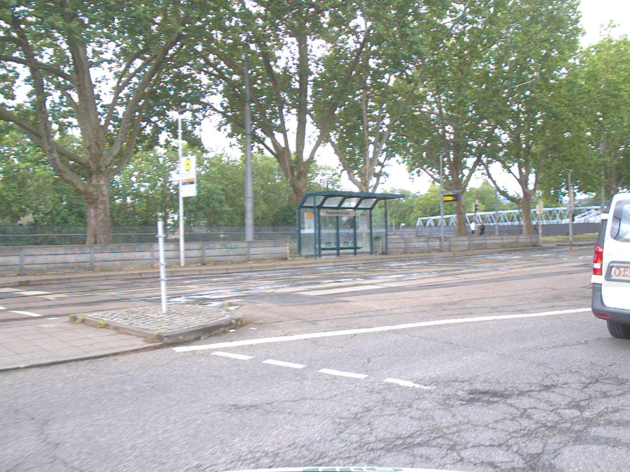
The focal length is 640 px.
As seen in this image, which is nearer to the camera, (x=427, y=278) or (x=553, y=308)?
(x=553, y=308)

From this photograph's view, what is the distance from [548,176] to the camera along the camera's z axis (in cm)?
6743

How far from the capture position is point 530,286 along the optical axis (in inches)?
541

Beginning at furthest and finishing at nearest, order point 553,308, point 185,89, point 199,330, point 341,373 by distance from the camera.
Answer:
point 185,89 → point 553,308 → point 199,330 → point 341,373

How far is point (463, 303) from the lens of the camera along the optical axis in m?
11.0

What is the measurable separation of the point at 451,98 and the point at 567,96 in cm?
1150

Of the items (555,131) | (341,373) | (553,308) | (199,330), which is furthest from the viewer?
(555,131)

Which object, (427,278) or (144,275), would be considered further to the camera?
(144,275)

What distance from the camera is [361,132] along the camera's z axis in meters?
40.5

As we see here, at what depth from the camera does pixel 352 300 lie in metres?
11.3

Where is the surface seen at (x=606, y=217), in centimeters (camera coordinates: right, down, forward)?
(347, -21, 754)

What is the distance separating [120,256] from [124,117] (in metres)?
8.65

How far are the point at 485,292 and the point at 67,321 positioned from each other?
7885 millimetres

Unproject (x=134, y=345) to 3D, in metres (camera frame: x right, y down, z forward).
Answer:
(-2.04, 1.18, 7.22)

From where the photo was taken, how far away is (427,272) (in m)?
17.1

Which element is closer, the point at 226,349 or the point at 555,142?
the point at 226,349

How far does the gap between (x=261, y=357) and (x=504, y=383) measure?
249cm

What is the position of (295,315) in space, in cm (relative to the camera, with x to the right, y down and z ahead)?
(-29, 114, 961)

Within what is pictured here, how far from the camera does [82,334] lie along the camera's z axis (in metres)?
7.62

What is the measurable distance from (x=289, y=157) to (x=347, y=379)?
87.7 feet

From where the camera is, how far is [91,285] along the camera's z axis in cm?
1442

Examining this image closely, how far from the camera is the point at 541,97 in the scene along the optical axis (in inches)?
1599

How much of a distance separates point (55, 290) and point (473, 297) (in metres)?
8.53
